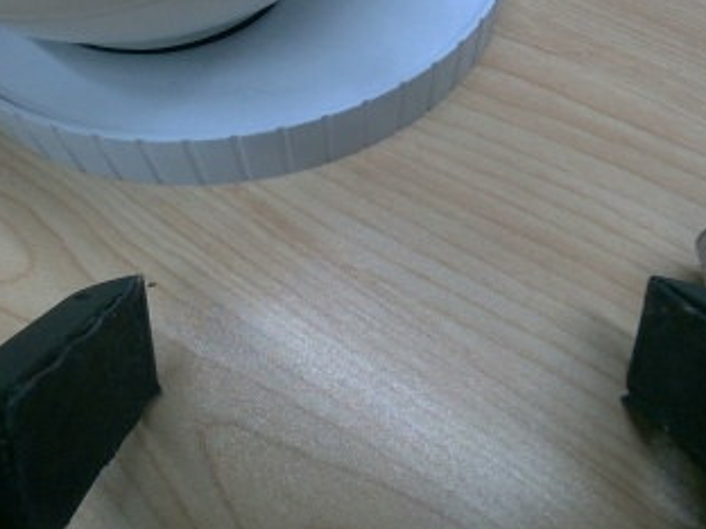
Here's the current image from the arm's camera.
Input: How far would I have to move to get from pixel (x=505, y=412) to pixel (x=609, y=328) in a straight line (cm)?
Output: 3
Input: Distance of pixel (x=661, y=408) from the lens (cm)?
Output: 8
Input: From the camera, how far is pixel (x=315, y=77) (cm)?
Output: 12
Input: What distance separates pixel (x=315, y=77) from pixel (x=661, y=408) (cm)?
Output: 10
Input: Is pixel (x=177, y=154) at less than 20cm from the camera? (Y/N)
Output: Y
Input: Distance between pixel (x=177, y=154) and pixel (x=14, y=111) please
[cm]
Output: 4
